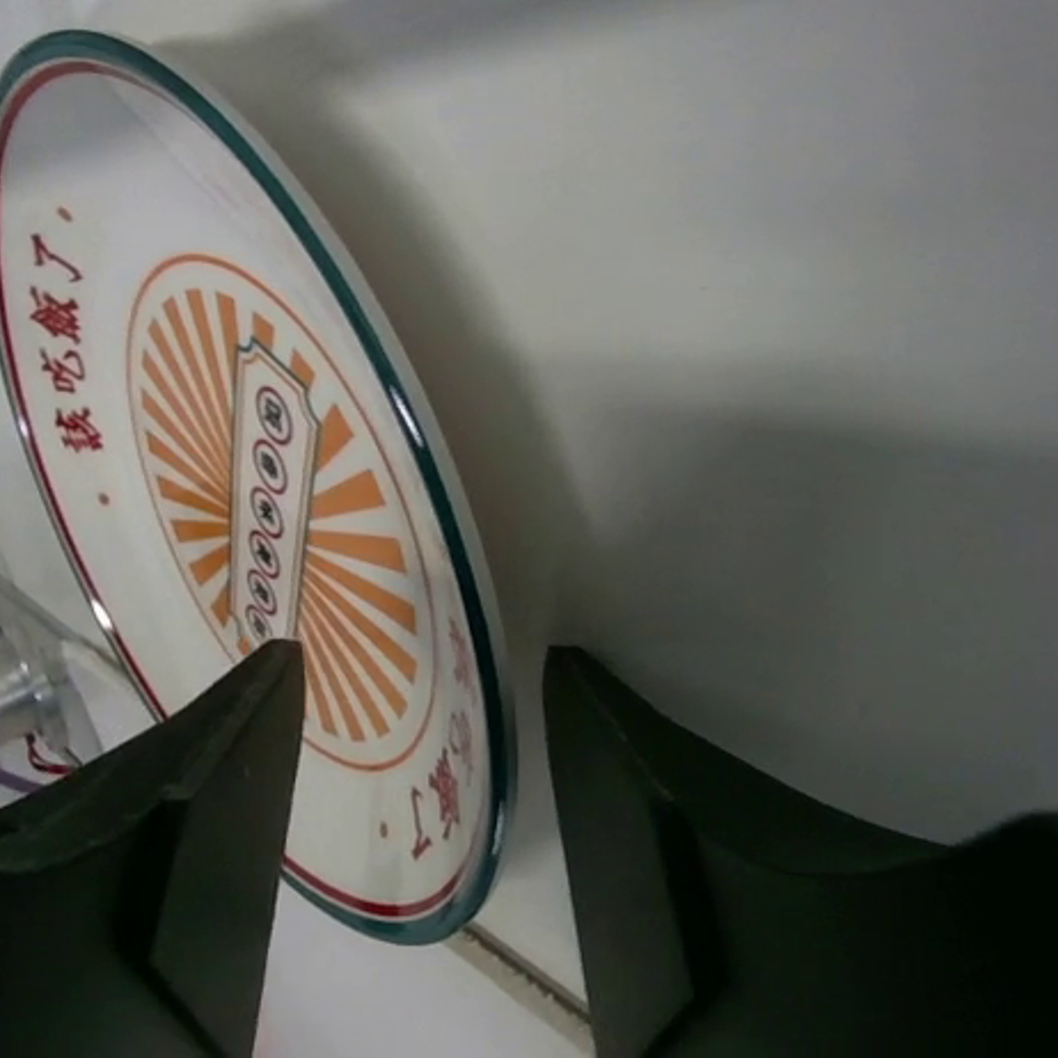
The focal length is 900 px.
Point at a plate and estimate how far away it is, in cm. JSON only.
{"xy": [248, 484], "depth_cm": 19.7}
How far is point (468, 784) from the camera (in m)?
0.15
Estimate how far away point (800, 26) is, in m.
0.08
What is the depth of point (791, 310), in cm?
9.2
